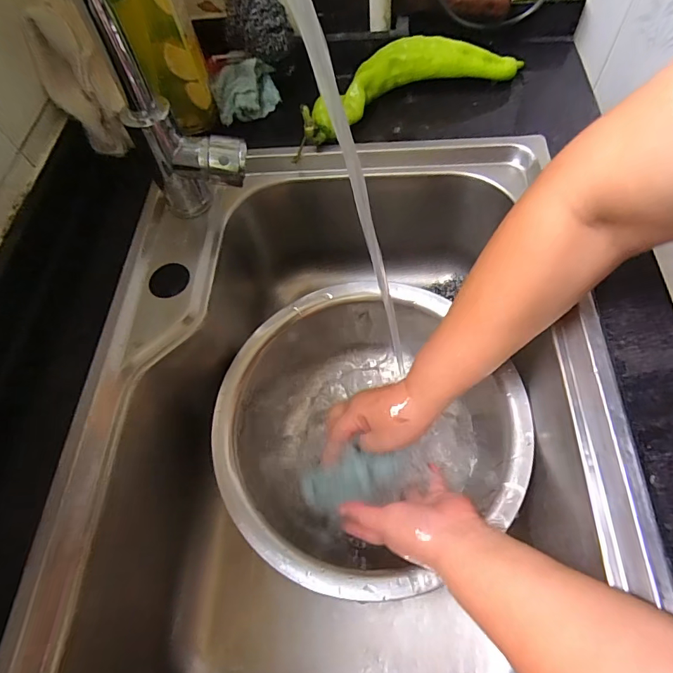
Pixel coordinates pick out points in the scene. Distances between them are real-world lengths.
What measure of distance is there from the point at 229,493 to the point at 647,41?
29.53 inches

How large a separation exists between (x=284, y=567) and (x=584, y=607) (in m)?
0.231

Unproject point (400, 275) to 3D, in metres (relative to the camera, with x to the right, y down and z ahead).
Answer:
(0.086, -0.082, 0.581)

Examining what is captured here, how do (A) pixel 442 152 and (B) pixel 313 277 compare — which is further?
(B) pixel 313 277

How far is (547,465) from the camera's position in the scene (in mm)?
383

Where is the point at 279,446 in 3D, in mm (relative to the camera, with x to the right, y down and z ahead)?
(-64, 124, 497)

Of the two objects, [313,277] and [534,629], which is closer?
[534,629]

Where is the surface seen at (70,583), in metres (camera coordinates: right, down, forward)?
(-0.195, 0.181, 0.328)

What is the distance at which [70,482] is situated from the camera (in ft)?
1.149

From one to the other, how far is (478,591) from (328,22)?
2.127 feet

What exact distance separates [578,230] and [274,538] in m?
0.350

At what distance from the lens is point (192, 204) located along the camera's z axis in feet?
1.501

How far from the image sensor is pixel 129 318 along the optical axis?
419 millimetres

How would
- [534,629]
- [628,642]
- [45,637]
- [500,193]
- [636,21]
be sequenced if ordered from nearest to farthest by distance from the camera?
[628,642] → [534,629] → [45,637] → [500,193] → [636,21]

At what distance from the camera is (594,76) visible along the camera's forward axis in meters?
0.590

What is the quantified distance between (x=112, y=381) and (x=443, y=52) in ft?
1.586

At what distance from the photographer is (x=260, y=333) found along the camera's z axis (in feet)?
1.579

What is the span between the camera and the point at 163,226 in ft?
1.548

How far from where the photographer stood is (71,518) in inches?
13.52

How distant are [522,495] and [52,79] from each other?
615mm

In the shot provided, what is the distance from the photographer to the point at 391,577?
0.376m

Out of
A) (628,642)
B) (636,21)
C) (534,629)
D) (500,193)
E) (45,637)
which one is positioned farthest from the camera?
(636,21)

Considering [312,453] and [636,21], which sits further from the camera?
[636,21]
